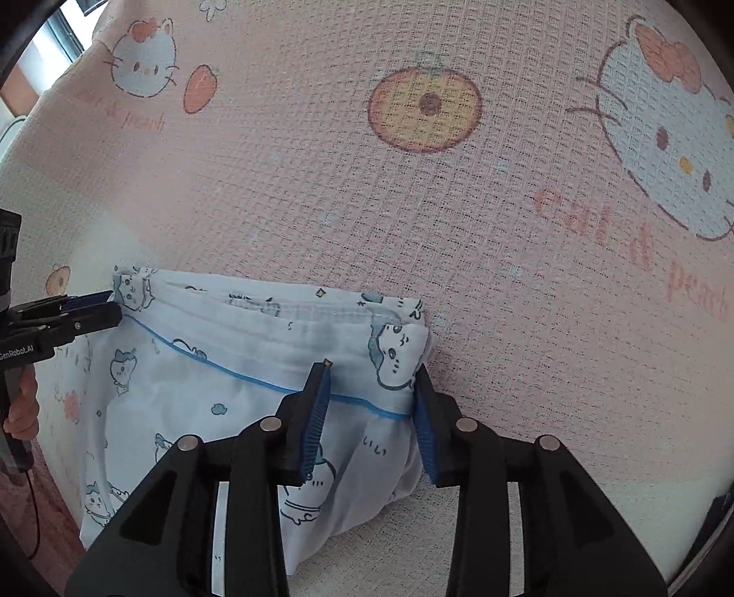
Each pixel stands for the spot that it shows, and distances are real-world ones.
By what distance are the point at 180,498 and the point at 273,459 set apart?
1.12 inches

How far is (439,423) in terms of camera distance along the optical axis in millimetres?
81

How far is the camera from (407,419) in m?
0.109

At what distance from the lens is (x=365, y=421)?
114mm

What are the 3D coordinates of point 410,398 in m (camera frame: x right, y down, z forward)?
(0.018, 0.038, 0.107)

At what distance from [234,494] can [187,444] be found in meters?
0.026

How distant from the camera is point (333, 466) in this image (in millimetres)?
107

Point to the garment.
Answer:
(206, 348)

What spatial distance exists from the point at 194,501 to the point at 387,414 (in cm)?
8.1

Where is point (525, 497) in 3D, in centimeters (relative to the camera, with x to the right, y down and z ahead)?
(4.5, 5.5, 5.7)

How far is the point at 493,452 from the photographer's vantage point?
61mm

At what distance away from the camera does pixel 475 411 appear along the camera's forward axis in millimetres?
139

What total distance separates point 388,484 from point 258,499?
0.078 m

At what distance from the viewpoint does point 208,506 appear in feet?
0.169

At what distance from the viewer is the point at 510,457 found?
2.52 inches

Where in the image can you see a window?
(60, 27)
